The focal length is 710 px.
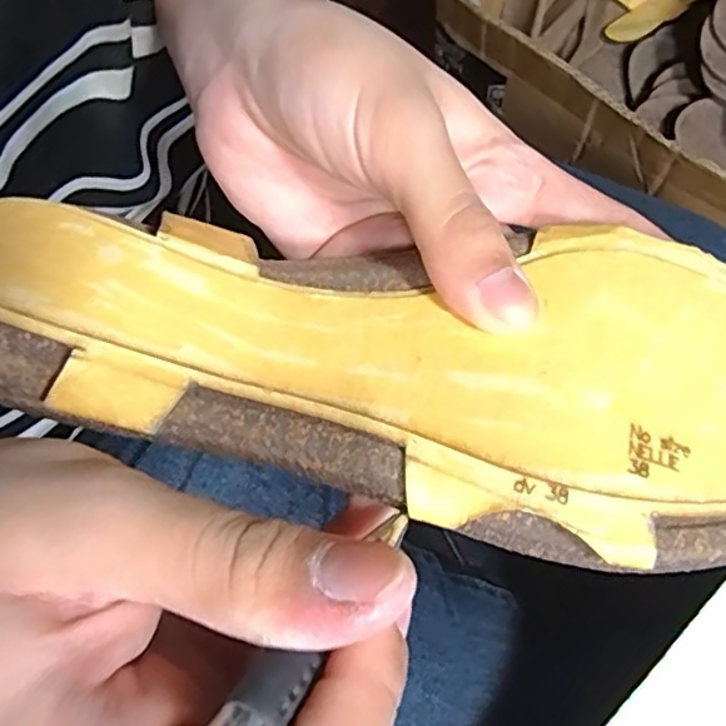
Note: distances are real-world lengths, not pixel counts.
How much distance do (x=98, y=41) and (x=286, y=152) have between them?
0.295 feet

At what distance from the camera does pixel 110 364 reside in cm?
16.5

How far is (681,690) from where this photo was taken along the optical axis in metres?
0.317

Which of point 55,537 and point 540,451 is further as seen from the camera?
point 540,451

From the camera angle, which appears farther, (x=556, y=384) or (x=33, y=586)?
(x=556, y=384)

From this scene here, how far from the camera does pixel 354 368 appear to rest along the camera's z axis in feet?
0.535

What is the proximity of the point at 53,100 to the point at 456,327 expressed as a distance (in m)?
0.169

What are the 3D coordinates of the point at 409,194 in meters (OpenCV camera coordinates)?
(0.011, -0.040, 0.167)

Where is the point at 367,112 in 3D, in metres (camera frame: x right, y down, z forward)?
(0.001, -0.060, 0.169)

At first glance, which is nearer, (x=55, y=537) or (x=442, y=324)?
(x=55, y=537)

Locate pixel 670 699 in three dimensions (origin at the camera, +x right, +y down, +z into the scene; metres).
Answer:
(0.140, 0.153, 0.317)

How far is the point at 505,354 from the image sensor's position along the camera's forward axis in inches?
6.23

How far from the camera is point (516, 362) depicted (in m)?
0.157

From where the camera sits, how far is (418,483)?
0.147 meters

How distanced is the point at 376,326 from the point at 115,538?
0.247 feet

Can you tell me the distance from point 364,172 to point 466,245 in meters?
0.034

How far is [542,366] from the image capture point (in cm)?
15.6

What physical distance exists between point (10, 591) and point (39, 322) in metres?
0.068

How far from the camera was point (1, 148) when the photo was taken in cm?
23.7

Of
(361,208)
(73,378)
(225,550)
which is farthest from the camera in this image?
(361,208)

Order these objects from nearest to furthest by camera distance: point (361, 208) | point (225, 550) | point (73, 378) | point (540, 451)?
point (225, 550), point (540, 451), point (73, 378), point (361, 208)

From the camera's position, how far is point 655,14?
0.655 m
